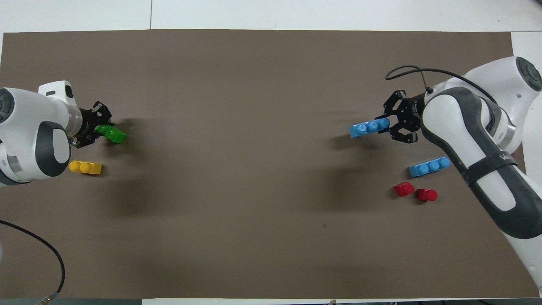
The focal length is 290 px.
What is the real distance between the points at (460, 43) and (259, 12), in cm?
62.8
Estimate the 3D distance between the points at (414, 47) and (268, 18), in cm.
46.1
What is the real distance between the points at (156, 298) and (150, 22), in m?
0.825
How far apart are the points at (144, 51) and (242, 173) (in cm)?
48.0
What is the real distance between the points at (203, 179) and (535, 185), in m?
0.719
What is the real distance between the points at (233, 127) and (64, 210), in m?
0.545
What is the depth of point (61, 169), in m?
0.583
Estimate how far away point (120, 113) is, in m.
0.873
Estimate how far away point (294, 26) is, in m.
0.903
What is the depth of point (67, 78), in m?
0.884
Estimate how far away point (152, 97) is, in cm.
87.5
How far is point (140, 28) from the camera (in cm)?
90.5
